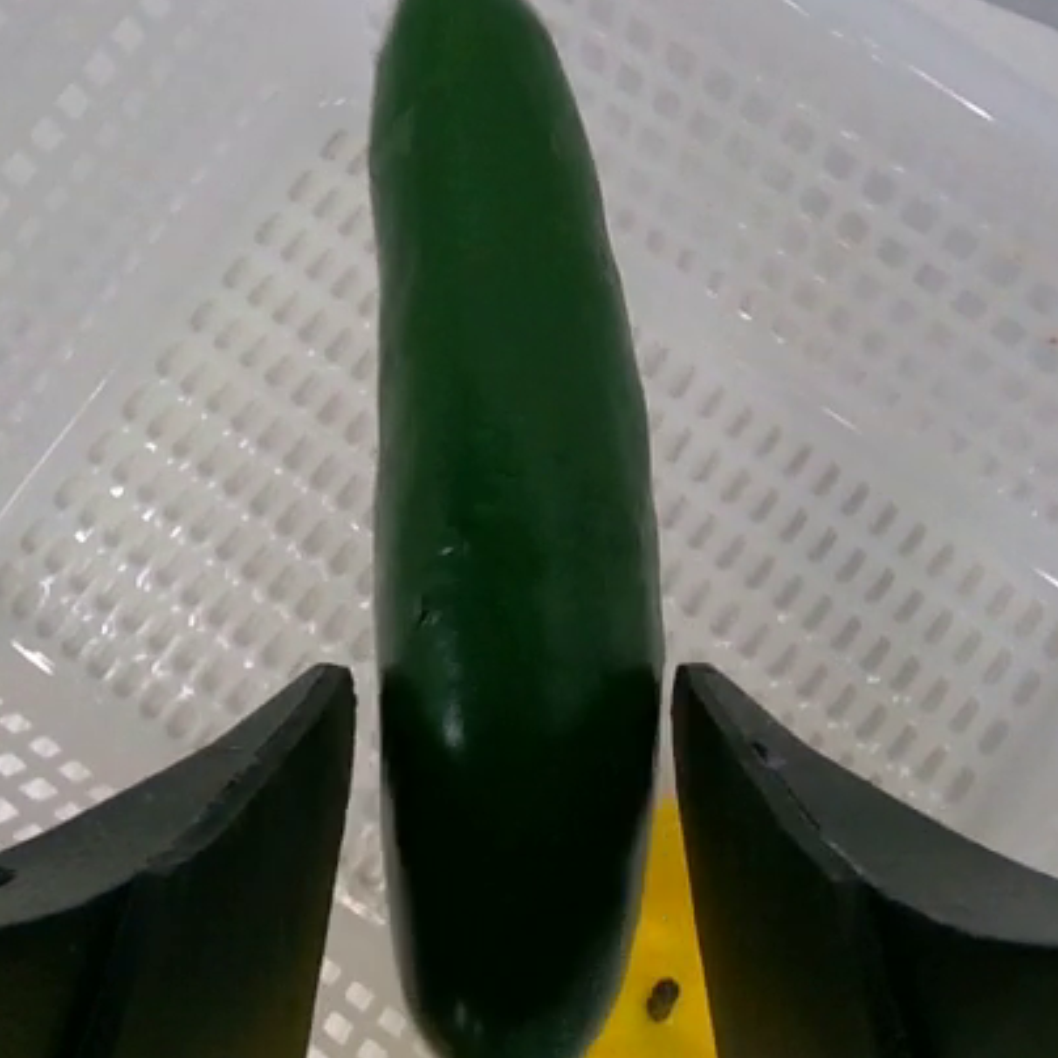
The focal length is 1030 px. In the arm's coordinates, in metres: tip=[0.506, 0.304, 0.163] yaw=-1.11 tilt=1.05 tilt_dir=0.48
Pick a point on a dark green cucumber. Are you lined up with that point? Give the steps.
Dark green cucumber: at (517, 538)
Going straight down, the gripper lands at: (511, 684)
Error right in the image ≈ 0.002 m
Error up in the image ≈ 0.016 m
Image right, in the arm's axes = (cos(yaw), sin(yaw)) = (cos(-1.11), sin(-1.11)) = (0.445, -0.896)
Image up, in the arm's axes = (-sin(yaw), cos(yaw)) = (0.896, 0.445)
Move = error right × image right + error up × image up = 0.002 × (0.445, -0.896) + 0.016 × (0.896, 0.445) = (0.015, 0.005) m
New position = tip + move = (0.506, 0.304) + (0.015, 0.005) = (0.521, 0.309) m
Length of the move = √(0.015² + 0.005²) = 0.016 m
Lined up (within 0.02 m)? 0.016 < 0.02, so yes
